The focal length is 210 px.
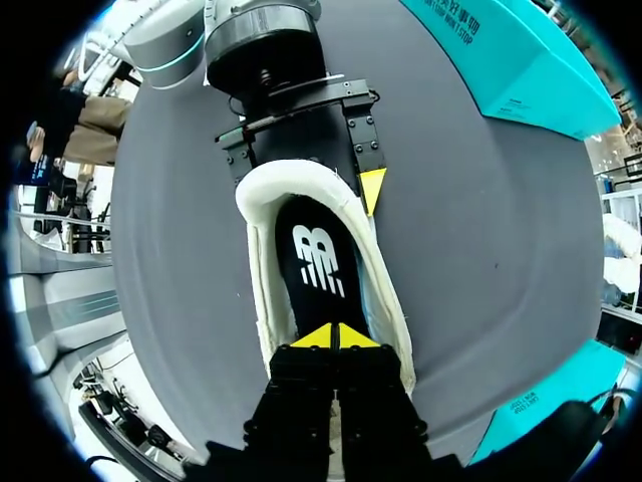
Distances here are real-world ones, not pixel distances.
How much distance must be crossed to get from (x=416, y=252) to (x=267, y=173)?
15.2 centimetres

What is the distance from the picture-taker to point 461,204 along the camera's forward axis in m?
0.179

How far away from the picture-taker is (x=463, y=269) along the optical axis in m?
0.180

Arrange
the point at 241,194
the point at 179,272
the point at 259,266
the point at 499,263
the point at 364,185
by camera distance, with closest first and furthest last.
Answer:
1. the point at 241,194
2. the point at 259,266
3. the point at 364,185
4. the point at 499,263
5. the point at 179,272

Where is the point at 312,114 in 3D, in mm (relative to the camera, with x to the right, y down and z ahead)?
(-26, -139, 190)

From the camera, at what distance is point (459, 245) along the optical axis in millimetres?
180

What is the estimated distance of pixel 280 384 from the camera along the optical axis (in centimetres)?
6.7

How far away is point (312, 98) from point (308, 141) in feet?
0.230

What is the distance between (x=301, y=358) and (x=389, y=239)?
13.6 cm

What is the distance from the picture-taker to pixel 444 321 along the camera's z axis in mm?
183

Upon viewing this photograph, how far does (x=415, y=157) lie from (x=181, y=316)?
0.340 metres

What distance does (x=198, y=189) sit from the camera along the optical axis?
0.676ft

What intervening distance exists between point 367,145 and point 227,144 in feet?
0.368

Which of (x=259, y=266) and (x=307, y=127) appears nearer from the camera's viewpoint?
(x=259, y=266)

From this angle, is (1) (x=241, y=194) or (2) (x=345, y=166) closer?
(1) (x=241, y=194)

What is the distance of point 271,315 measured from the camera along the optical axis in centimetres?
11.5

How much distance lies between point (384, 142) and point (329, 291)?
0.153 meters

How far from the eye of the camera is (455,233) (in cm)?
18.0

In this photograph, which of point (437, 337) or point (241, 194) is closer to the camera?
point (241, 194)

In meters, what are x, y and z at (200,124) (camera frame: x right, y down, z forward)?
(-0.186, -0.167, 0.205)

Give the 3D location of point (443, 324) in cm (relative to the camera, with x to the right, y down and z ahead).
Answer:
(10.8, 7.9, 18.3)

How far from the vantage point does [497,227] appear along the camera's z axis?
17.4cm

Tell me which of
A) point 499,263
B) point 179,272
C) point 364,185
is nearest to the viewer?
point 364,185
